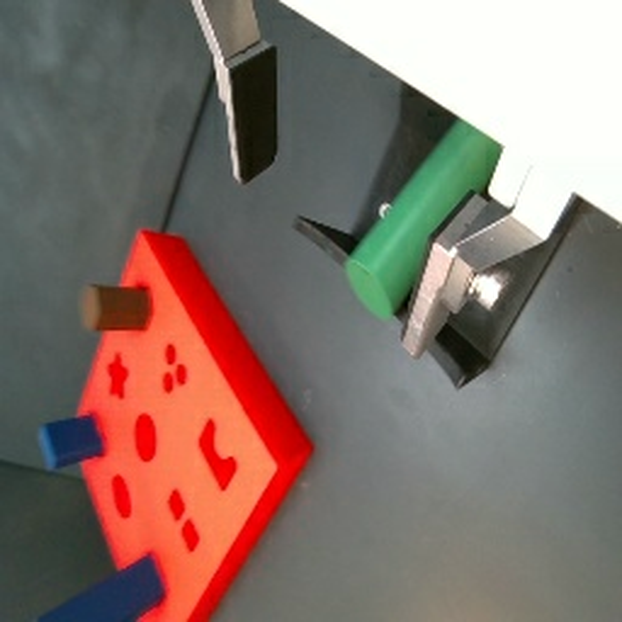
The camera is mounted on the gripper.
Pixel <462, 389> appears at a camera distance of twenty-five centimetres.
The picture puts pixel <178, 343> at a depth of thirty-four centimetres.
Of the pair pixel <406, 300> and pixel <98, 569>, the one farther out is pixel <98, 569>.
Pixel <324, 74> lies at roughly thirty-one centimetres from the camera.
